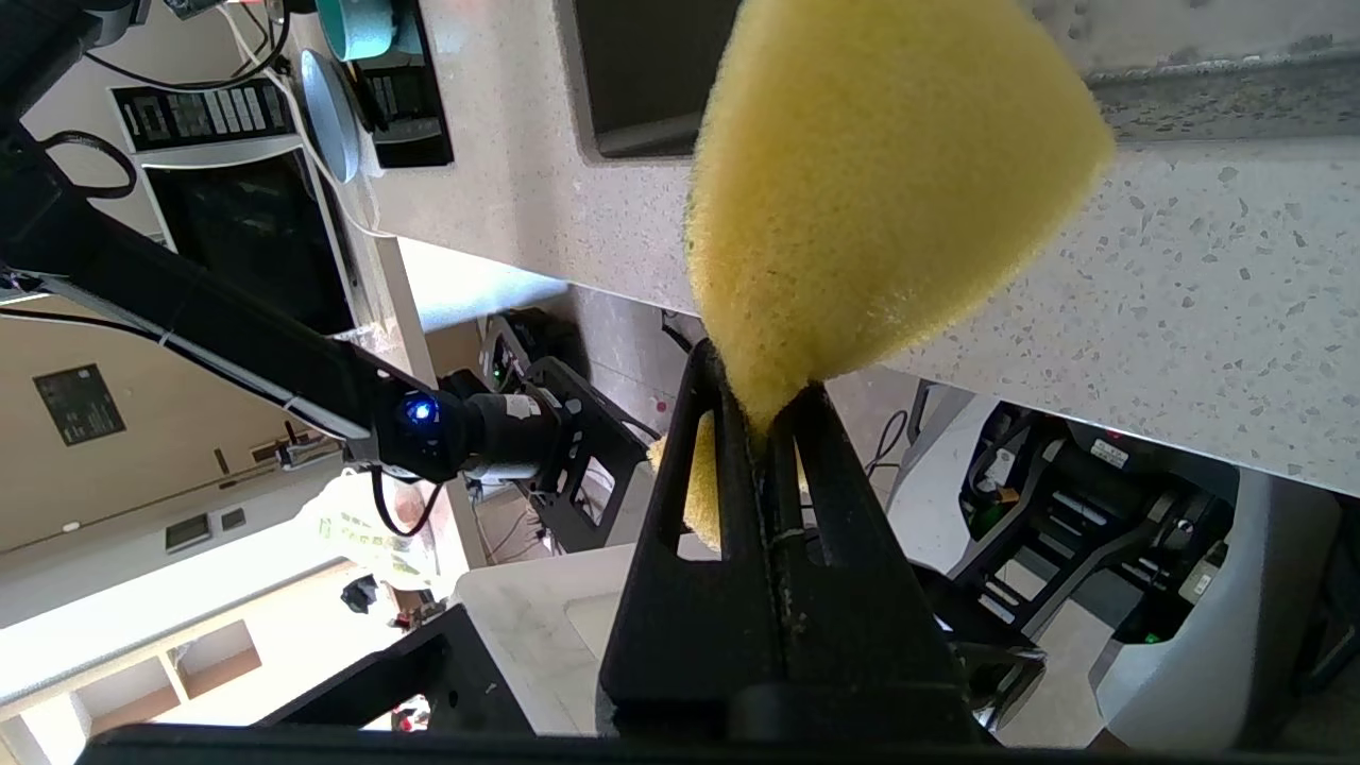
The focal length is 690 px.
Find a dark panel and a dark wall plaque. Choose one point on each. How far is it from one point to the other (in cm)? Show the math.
Dark panel: pixel (201, 107), depth ≈ 114.5 cm
Dark wall plaque: pixel (79, 404), depth ≈ 273.2 cm
Gap across the image ≈ 171.7 cm
Depth gap = 273.2 - 114.5 = 158.7 cm
Total distance = √(gap across the image² + depth gap²) = √(171.7² + 158.7²) = 233.8 cm
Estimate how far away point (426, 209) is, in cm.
89.3
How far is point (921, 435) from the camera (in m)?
1.167
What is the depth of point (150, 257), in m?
0.484
